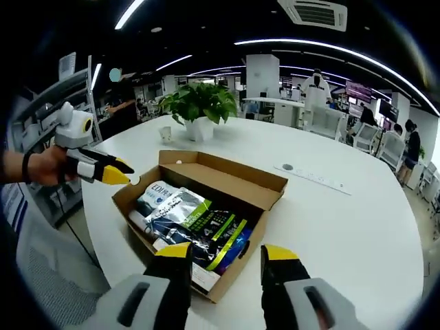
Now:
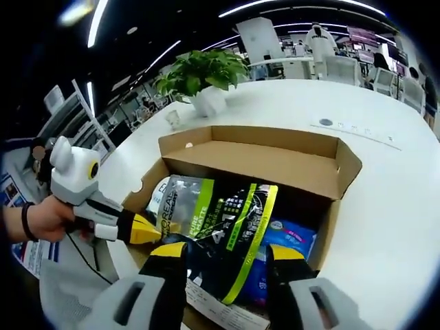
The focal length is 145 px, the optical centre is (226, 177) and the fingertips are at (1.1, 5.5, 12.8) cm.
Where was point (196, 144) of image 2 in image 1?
[184, 162]
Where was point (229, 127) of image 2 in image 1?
[211, 156]
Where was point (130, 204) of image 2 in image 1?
[128, 192]
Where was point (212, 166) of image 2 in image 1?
[194, 179]
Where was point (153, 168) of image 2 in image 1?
[151, 171]
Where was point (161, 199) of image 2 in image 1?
[154, 195]
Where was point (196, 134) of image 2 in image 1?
[186, 155]
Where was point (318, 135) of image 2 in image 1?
[273, 175]
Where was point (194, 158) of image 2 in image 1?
[184, 172]
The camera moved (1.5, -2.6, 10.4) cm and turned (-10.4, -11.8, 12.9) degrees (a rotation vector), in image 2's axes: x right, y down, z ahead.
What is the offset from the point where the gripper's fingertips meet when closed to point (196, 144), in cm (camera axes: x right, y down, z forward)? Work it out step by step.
Match in image 1: (184, 162)
Lens distortion: too large to triangulate
Estimated depth ≈ 33.4 cm
Right of the camera ≈ -7.0 cm
Down from the camera ≈ -7.9 cm
Offset = (right, down, depth) - fingertips = (-7.0, -7.9, 33.4) - (1.1, 5.5, 12.8) = (-8.1, -13.4, 20.6) cm
If I closed now, would that point be between the fingertips? no
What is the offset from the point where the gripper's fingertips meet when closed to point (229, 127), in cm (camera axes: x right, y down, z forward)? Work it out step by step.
Match in image 1: (211, 156)
Lens distortion: small
Corrected for the turn = (211, 156) rotated by (10.4, 11.8, -12.9) degrees = (233, 129)
Shift in x = 233 - 229 = 4 px, too small to triangulate
Estimated depth ≈ 32.2 cm
Right of the camera ≈ 0.9 cm
Down from the camera ≈ -11.5 cm
Offset = (right, down, depth) - fingertips = (0.9, -11.5, 32.2) - (1.1, 5.5, 12.8) = (-0.2, -17.0, 19.4) cm
If I closed now, would that point be between the fingertips? no
